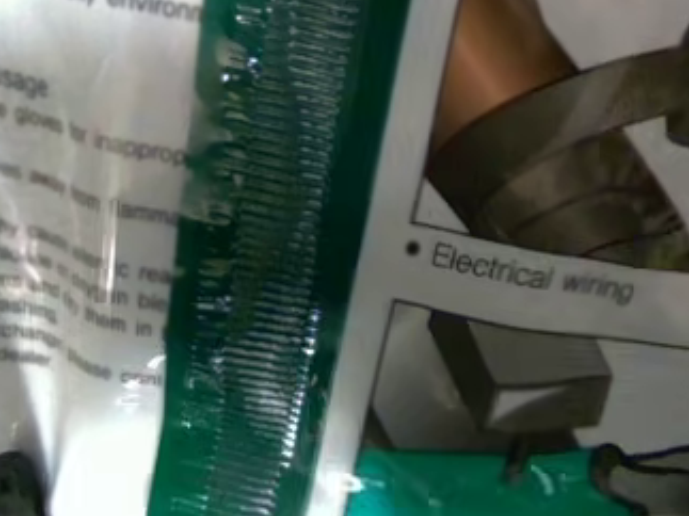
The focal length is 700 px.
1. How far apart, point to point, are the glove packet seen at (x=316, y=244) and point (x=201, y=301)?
0.6 inches
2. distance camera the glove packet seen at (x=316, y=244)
3.1 inches
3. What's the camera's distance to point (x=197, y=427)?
3.4 inches
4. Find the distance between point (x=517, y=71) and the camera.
2.9 inches
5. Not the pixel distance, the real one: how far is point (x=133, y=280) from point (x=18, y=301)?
0.7 inches
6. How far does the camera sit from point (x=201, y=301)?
3.2 inches
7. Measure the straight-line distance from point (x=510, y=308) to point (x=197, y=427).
1.6 inches
